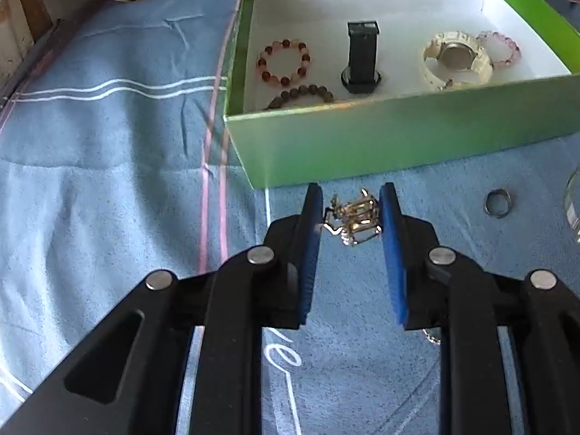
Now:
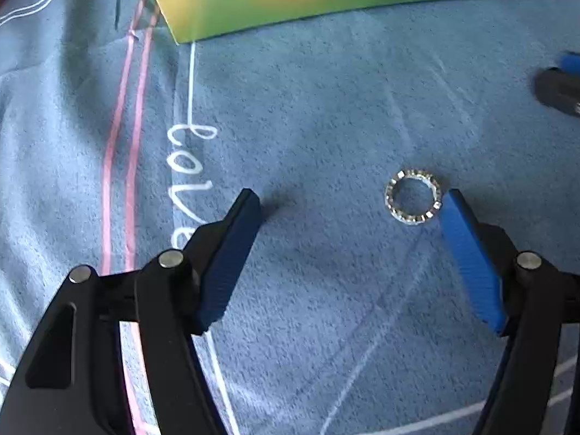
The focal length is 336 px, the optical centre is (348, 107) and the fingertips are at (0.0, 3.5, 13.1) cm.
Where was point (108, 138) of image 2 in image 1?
[198, 268]
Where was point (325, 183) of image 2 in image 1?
[380, 315]
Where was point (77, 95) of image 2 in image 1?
[159, 222]
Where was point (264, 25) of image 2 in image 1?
[328, 180]
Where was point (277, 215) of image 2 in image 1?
[346, 337]
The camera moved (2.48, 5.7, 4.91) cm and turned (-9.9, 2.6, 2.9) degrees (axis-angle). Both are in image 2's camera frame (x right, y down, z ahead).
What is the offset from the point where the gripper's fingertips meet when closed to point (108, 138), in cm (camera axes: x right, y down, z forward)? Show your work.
In image 1: (198, 268)
Lens distortion: too large to triangulate
Depth by eye ≈ 13.9 cm
Right of the camera ≈ -12.3 cm
Down from the camera ≈ 1.6 cm
From the fingertips = (right, down, depth) - fingertips = (-12.3, 1.6, 13.9) - (0.0, 3.5, 13.1) = (-12.3, -1.9, 0.8) cm
Between the fingers? no
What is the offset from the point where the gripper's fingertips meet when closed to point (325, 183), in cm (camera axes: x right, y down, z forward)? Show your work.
In image 1: (380, 315)
Lens distortion: too large to triangulate
Depth by eye ≈ 13.2 cm
Right of the camera = (x - centre x) * depth / focal length = (325 - 348) * 13.2 / 336 = -0.9 cm
Down from the camera = (y - centre y) * depth / focal length = (183 - 107) * 13.2 / 336 = 3.0 cm
From the fingertips = (right, down, depth) - fingertips = (-0.9, 3.0, 13.2) - (0.0, 3.5, 13.1) = (-0.9, -0.5, 0.1) cm
Between the fingers? yes
